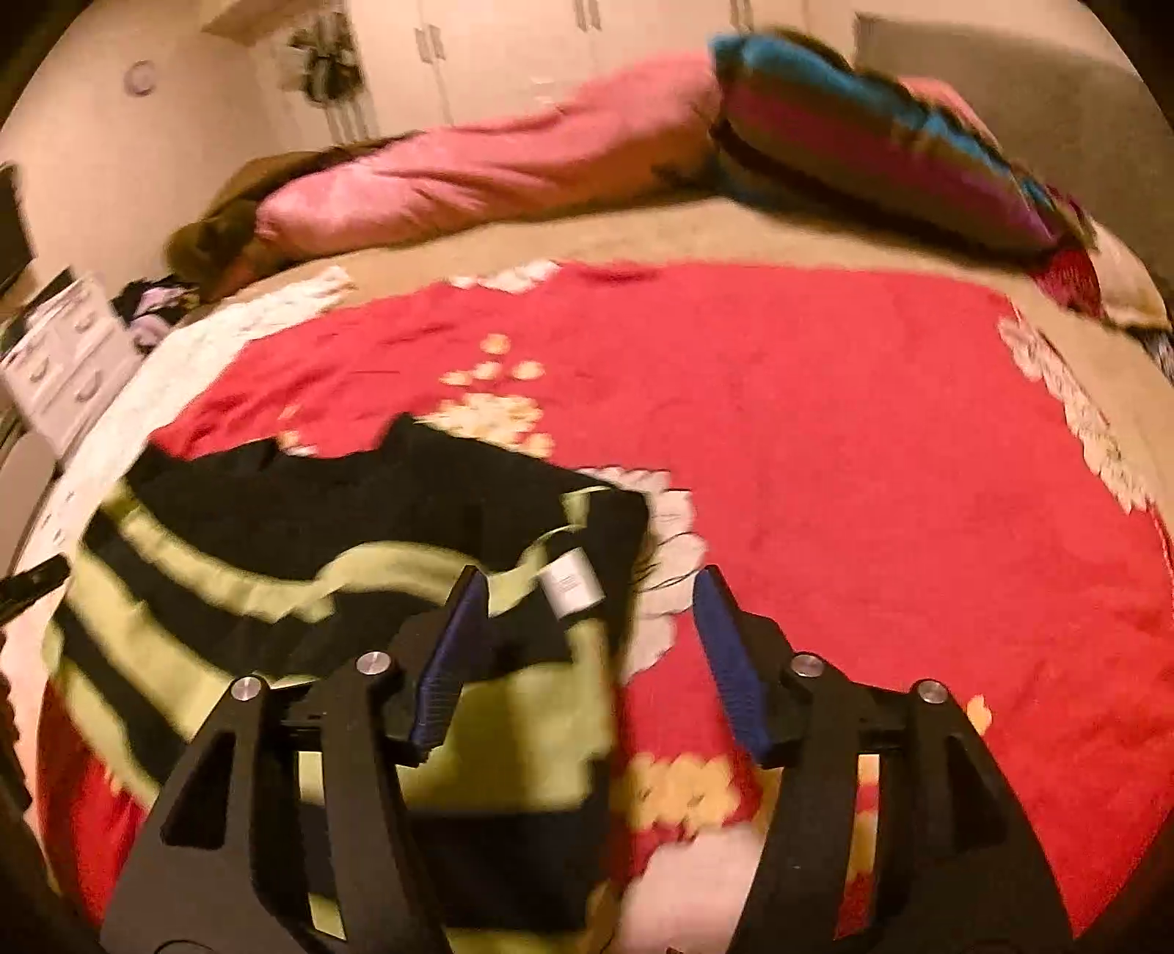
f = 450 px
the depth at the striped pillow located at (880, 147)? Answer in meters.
0.343 meters
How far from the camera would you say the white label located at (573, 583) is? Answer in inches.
6.1 inches
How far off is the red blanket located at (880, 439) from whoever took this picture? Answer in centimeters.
21.0 centimeters
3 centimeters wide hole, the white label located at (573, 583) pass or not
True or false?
true
